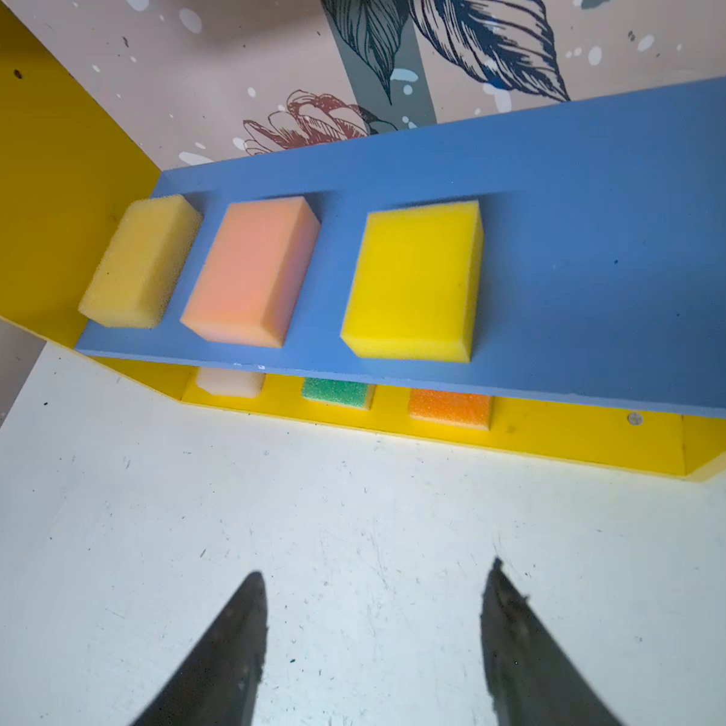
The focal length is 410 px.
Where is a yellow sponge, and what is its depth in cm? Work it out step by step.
Position in the image: (136, 276)
Edges: (113, 326), (177, 195)
Size in the image = √((177 - 113)² + (326 - 195)²) = 146 px
True size ≈ 11.8 cm
Distance = focal length × true size / size in the image = 410 × 11.8 / 146 = 33.1 cm
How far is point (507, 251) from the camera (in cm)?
25.0
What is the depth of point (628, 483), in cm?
30.5
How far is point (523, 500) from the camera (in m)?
0.325
